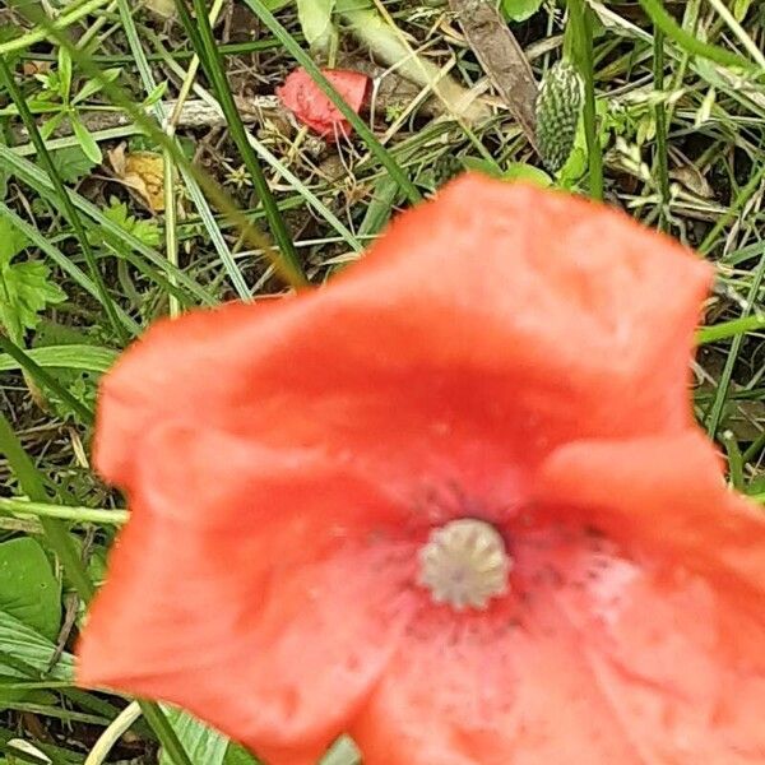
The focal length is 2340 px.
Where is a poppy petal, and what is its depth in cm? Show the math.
Pixel: (437, 344)
Opposite edges: (101, 406), (703, 293)
Size in the image = √((703 − 101)² + (406 − 293)²) = 613 px
Physical size ≈ 5.4 cm
Distance = focal length × physical size / size in the image = 2340 × 5.4 / 613 = 20.6 cm
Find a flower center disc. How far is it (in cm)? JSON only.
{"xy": [464, 564], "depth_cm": 23.1}
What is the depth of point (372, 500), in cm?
22.9
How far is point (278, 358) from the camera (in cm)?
20.7
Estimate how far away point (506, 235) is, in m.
0.206
